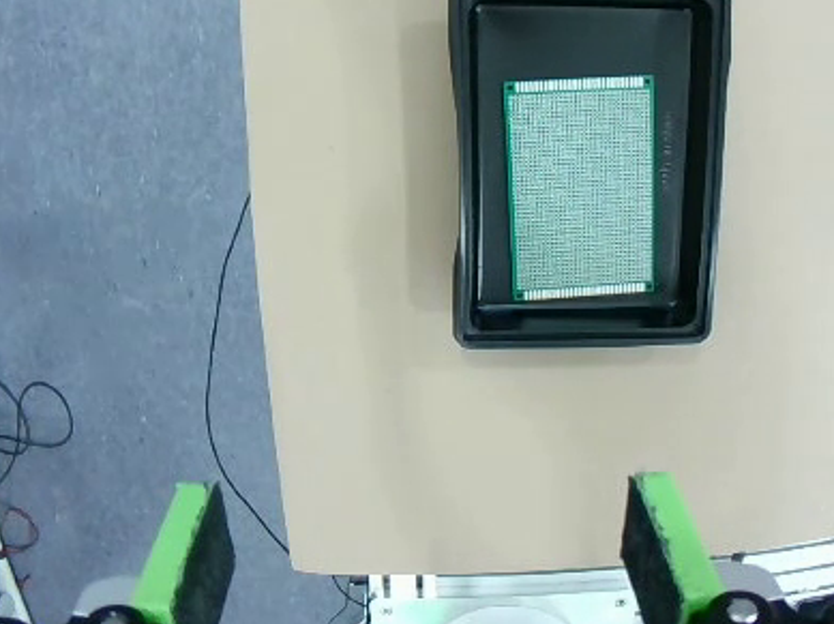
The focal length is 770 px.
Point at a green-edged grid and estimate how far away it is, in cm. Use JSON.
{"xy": [582, 131], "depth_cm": 39.7}
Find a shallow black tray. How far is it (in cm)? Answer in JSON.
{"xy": [519, 24], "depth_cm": 38.1}
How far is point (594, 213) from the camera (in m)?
0.41
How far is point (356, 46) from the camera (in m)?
0.39
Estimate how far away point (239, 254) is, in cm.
130.8
